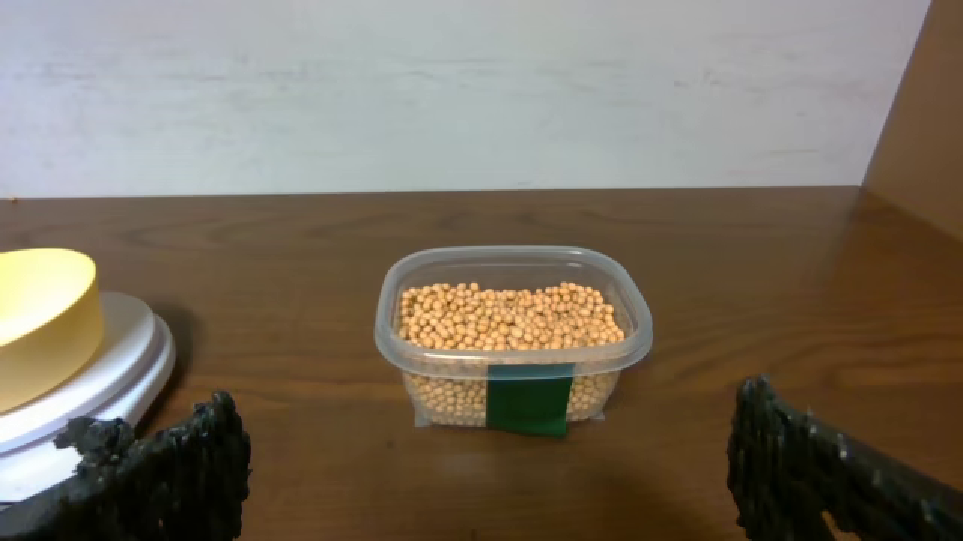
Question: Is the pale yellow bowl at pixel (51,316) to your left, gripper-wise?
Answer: Yep

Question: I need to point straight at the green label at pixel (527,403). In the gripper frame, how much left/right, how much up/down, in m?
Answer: 0.027 metres to the right, 0.110 metres down

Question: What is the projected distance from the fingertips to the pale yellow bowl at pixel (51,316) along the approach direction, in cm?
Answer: 14.9 centimetres

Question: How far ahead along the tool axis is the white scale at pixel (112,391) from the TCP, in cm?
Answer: 15.3 centimetres

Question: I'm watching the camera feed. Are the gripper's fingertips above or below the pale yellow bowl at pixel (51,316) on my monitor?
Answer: Below

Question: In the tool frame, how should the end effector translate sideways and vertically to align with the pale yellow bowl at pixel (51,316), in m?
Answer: 0.226 metres to the left, 0.059 metres down

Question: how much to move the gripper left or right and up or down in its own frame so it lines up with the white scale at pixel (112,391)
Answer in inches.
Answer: 8.4 inches to the left, 4.4 inches down

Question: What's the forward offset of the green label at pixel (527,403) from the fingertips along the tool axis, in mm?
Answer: 144 millimetres

